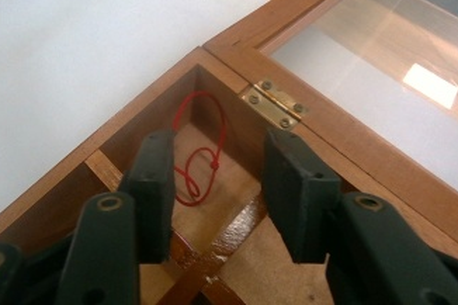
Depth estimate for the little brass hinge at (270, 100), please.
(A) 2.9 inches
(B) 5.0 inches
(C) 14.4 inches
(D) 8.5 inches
B
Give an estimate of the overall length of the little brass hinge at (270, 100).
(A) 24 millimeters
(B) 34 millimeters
A
